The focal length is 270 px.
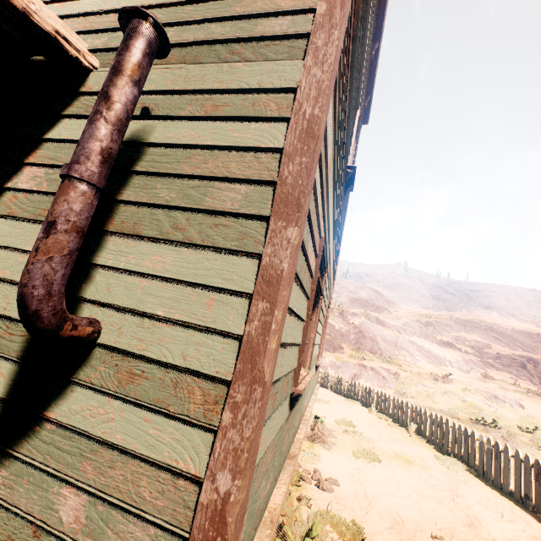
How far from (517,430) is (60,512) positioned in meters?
20.8

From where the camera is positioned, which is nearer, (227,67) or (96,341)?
(96,341)

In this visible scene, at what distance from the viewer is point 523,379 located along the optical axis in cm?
3070

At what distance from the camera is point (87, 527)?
1255 mm

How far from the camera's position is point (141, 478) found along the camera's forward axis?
1.26 metres

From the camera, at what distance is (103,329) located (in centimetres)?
151

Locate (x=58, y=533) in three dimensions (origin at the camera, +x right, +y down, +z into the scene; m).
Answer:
(-0.99, 1.23, 1.27)

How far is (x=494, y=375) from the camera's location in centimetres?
3047

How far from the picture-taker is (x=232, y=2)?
2.01m

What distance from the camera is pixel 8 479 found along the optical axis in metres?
1.40

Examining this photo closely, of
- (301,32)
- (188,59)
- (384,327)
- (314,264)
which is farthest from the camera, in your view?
(384,327)

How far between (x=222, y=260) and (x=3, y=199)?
183 cm

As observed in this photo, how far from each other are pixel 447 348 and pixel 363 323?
13.9 m

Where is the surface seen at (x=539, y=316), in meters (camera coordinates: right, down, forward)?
(63.82, 10.92, 64.12)

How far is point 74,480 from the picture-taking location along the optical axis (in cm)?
132

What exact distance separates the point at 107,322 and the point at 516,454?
28.6 ft

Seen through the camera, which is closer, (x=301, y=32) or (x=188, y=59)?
(x=301, y=32)

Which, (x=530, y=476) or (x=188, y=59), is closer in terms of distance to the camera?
(x=188, y=59)

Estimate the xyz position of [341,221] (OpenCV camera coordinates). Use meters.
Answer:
(1.96, -1.36, 7.43)

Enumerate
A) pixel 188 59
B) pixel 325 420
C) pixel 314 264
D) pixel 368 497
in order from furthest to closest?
pixel 325 420 → pixel 368 497 → pixel 314 264 → pixel 188 59

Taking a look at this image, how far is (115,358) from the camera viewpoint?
1456 millimetres

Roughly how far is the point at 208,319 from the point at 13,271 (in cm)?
143

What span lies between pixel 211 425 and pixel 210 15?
2.71 meters
